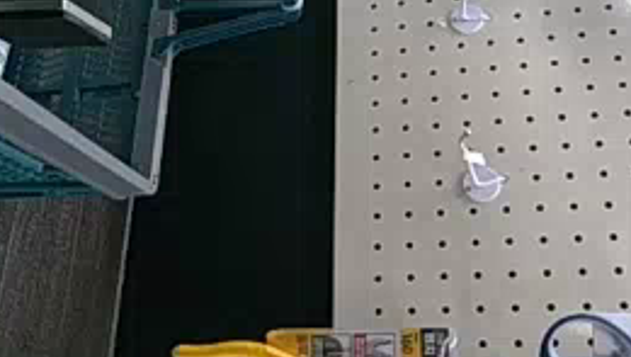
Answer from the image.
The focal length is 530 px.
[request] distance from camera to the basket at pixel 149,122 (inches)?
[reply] 16.8 in
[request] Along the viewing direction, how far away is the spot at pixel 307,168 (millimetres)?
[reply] 566 mm
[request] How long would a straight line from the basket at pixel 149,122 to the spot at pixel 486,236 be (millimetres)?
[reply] 300 mm
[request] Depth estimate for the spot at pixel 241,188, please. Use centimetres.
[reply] 57.8 cm
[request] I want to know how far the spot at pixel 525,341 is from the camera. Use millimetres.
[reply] 420 mm
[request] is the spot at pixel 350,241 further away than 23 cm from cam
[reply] yes
